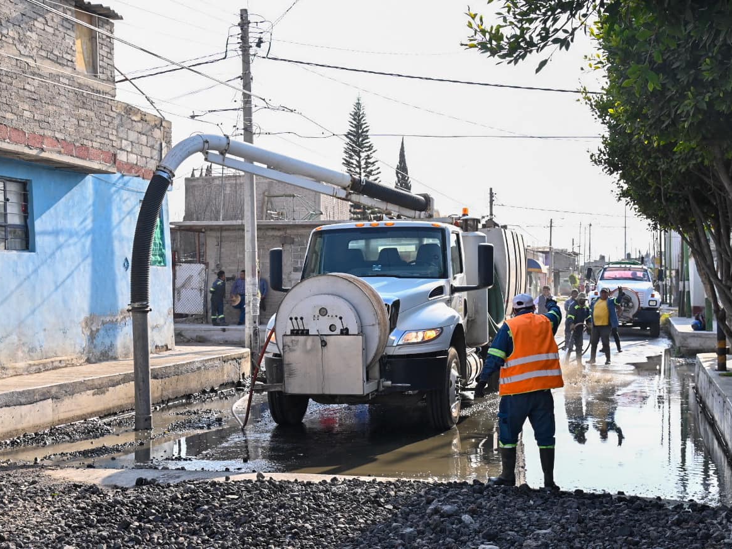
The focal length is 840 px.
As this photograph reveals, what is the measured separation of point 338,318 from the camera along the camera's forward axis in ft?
29.5

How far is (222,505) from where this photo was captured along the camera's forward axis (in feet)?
20.0

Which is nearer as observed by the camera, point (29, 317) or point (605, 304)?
point (29, 317)

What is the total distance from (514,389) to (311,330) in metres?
2.86

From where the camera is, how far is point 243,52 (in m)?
20.7

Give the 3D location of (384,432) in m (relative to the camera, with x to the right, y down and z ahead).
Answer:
(0.23, 1.90, 10.07)

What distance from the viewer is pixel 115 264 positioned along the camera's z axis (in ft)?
51.2

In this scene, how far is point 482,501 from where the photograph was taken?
6054mm

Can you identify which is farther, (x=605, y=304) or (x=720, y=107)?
(x=605, y=304)

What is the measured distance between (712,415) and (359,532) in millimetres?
7369

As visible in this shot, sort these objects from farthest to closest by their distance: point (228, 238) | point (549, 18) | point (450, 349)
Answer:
point (228, 238) > point (450, 349) > point (549, 18)

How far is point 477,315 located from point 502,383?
16.7 feet

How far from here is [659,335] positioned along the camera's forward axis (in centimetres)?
2793

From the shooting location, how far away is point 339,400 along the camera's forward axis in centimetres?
940

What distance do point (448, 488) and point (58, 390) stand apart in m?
6.26

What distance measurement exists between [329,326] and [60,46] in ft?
27.5

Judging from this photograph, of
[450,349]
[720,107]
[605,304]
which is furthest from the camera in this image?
[605,304]

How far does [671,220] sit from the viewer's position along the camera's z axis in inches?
497

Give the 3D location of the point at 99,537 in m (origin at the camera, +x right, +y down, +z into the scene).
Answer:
(-1.72, 1.70, 5.44)

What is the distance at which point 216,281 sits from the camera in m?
25.5

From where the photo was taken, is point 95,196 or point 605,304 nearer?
point 95,196

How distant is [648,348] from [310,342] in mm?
15786

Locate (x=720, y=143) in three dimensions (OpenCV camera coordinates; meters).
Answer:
(3.53, -1.30, 8.34)
